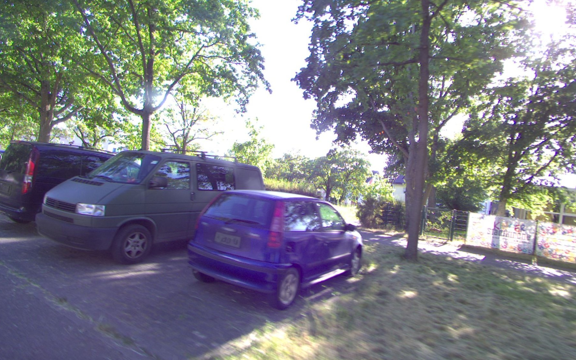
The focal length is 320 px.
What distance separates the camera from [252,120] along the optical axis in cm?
2034

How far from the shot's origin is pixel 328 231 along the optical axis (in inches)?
193

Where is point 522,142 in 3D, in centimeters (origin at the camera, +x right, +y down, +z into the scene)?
(875, -133, 1179)

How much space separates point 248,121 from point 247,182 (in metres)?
13.0

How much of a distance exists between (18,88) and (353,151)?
159 ft

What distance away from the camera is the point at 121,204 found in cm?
500

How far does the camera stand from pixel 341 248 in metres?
5.25

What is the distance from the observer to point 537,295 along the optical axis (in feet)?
20.0

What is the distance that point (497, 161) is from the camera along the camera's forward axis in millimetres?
14837

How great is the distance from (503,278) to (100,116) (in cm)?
2601

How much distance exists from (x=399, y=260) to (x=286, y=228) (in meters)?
4.66

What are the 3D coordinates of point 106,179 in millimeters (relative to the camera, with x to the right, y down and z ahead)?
(-3026, -2, 5356)

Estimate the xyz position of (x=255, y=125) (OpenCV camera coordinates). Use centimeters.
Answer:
(-201, -324, 2009)

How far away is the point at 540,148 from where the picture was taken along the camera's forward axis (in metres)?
11.5

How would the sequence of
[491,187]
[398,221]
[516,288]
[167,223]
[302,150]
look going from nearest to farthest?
1. [167,223]
2. [516,288]
3. [491,187]
4. [398,221]
5. [302,150]

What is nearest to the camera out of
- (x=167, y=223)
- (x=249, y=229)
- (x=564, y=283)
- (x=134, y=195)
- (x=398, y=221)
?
(x=249, y=229)

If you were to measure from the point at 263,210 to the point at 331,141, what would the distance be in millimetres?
18719

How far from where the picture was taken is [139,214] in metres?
5.27

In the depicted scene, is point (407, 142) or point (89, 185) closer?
point (89, 185)

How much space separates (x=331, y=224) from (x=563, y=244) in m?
12.8

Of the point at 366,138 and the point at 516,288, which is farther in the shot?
the point at 366,138

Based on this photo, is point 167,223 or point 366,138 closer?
point 167,223

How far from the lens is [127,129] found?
2897cm
